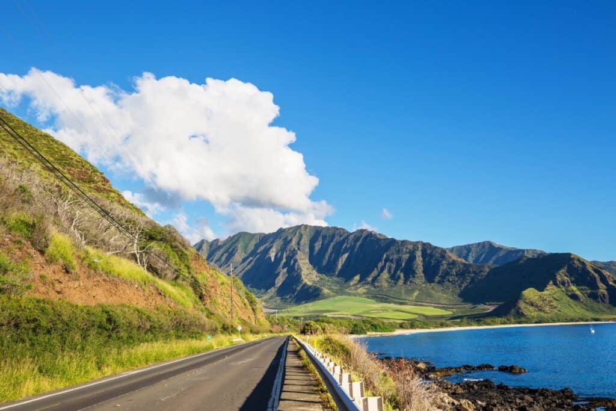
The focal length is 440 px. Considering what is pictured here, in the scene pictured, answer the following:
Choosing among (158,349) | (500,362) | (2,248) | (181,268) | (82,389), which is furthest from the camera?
(500,362)

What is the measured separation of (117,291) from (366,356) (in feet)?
64.2

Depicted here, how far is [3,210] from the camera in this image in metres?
23.4

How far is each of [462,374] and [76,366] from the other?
1720 inches

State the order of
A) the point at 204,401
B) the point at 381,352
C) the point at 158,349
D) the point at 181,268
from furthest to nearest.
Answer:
the point at 381,352
the point at 181,268
the point at 158,349
the point at 204,401

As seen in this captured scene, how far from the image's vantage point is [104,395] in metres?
12.2

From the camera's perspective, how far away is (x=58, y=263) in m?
24.6

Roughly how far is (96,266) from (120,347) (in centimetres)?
815

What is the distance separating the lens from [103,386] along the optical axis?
47.1ft

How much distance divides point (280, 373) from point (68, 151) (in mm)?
52412

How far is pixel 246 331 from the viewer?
70500 millimetres

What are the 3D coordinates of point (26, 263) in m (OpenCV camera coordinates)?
(-13.81, 2.86, 21.66)

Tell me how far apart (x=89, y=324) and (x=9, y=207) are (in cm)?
871

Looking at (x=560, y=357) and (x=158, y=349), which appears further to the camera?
(x=560, y=357)

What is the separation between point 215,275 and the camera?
229 feet

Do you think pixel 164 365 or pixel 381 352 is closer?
pixel 164 365

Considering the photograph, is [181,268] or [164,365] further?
[181,268]

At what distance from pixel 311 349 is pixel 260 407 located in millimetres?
9577

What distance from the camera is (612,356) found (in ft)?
220

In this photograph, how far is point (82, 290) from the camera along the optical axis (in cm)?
2562

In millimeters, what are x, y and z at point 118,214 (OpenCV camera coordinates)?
(-18798, 894, 43688)

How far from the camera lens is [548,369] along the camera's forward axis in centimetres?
5334

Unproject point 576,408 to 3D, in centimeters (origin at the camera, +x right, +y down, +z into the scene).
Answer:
(1734, 1308, 2847)
